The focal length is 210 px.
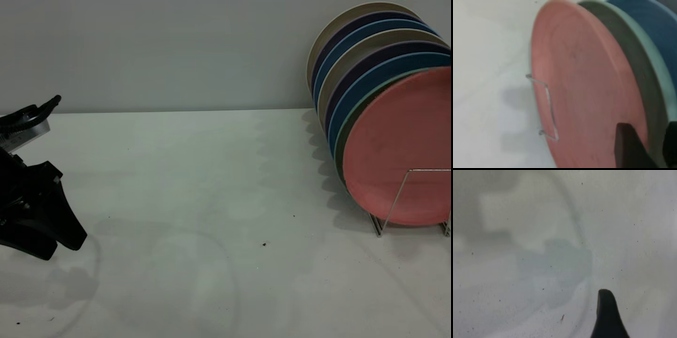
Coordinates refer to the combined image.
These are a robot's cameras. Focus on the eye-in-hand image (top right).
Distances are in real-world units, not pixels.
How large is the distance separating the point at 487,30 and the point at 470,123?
0.134m

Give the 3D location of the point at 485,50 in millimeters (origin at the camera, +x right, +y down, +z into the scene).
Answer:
(-112, -51, 310)

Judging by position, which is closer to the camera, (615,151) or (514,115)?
(615,151)

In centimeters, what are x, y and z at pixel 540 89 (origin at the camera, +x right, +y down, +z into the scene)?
(-3.3, 0.6, 29.9)

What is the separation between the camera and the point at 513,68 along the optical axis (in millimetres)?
321

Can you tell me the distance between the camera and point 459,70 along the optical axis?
0.299 meters

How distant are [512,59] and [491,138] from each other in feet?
0.393

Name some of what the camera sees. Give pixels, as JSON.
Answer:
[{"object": "pink plate", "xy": [586, 88]}, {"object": "rack wire", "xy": [551, 109]}]

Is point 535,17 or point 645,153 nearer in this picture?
point 645,153

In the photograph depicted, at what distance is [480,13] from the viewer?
0.309 meters

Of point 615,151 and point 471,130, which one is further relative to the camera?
point 471,130

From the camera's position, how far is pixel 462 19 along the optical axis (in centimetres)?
30.2

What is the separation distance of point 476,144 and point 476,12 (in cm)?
18.8

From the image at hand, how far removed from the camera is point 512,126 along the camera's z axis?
1.044ft

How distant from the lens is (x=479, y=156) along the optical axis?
0.996ft

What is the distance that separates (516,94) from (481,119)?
60 mm

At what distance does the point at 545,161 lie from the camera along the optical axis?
0.331m
